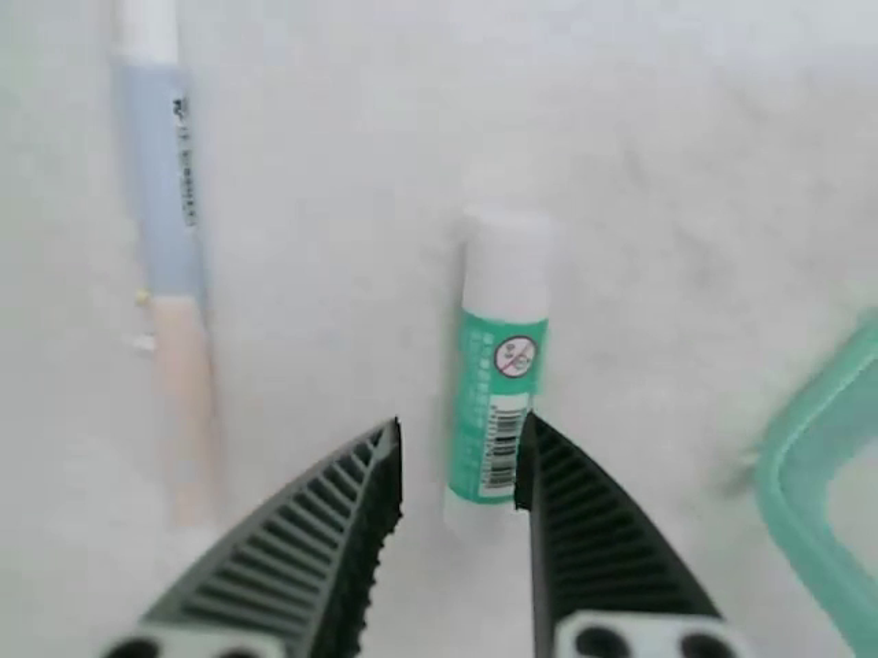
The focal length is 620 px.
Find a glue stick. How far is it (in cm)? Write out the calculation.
Location: (501, 346)
Edges: (459, 370), (539, 376)
Size in the image = sqrt((539 - 459)^2 + (376 - 370)^2) = 80 px
Actual size: about 1.9 cm
Depth = focal length * actual size / size in the image = 620 * 1.9 / 80 = 14.7 cm
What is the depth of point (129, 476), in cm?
17.1
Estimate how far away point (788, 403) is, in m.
0.161
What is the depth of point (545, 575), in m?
0.084
